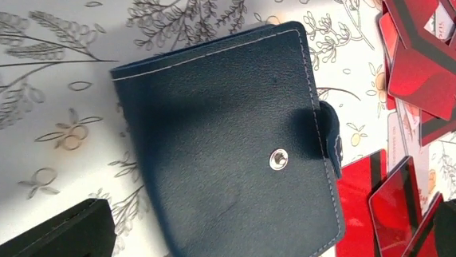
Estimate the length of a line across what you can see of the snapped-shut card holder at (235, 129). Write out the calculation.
Actual size ≈ 8.1 cm
Edges: (148, 190), (338, 133)
Size in pixels = √((338 − 148)² + (190 − 133)²) = 198 px
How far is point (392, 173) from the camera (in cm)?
23.4
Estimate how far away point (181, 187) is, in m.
0.12
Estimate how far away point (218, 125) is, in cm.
12.5
